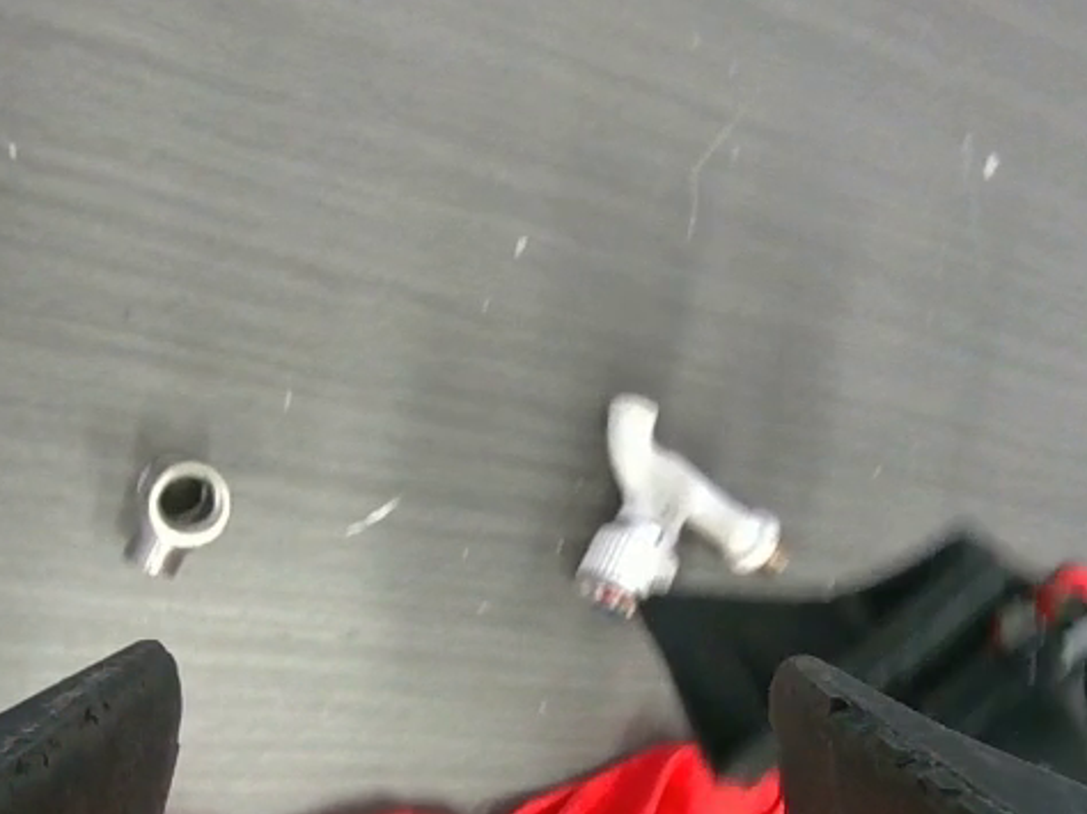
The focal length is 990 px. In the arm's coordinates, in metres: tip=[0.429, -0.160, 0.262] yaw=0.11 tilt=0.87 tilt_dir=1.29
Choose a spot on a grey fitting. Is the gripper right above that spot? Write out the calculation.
Grey fitting: at (180, 489)
Spot straight below the gripper: (210, 550)
Error right in the picture ≈ -0.015 m
Error up in the picture ≈ 0.024 m
Picture right, in the arm's axes = (cos(yaw), sin(yaw)) = (cos(0.11), sin(0.11)) = (0.994, 0.110)
Picture up, in the arm's axes = (-sin(yaw), cos(yaw)) = (-0.110, 0.994)
Move = error right × picture right + error up × picture up = -0.015 × (0.994, 0.110) + 0.024 × (-0.110, 0.994) = (-0.018, 0.022) m
Target = tip + move = (0.429, -0.160) + (-0.018, 0.022) = (0.411, -0.138) m
Distance to move = √((-0.018)² + 0.022²) = 0.028 m
Lined up (within 0.02 m)? 0.028 ≥ 0.02, so no
